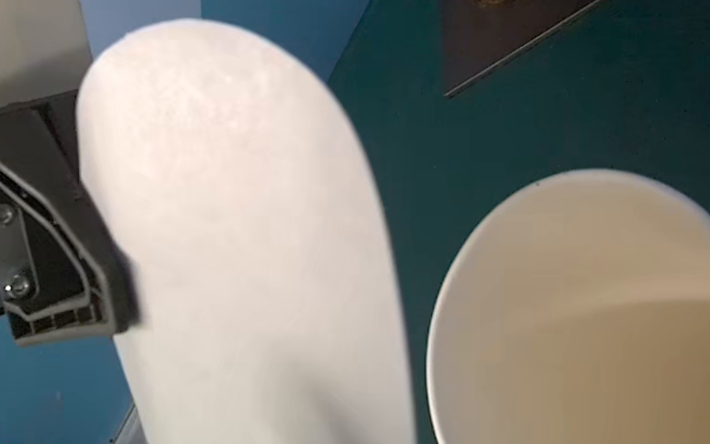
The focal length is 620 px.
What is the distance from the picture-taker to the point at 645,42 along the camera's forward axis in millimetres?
391

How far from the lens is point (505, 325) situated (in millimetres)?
199

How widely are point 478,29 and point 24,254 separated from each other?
43.0 cm

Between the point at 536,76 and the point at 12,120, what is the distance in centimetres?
37.2

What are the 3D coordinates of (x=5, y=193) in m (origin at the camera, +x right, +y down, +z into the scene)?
(-0.091, -0.007, 0.148)

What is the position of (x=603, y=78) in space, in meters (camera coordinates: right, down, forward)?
(0.146, -0.084, 0.405)

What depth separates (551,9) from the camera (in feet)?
1.492

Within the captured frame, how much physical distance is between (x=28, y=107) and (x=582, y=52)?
0.364m

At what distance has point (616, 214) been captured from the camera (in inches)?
6.95

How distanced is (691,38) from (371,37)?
32.4cm

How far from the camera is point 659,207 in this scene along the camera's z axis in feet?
0.531

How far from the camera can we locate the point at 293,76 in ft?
0.239

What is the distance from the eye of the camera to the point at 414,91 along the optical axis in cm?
54.8

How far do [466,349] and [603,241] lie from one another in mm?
47

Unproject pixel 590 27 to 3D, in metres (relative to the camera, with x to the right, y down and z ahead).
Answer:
(0.147, -0.120, 0.425)

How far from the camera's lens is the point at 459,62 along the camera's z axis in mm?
513

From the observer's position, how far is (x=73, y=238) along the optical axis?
0.427ft

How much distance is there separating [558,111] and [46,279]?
35.3 centimetres
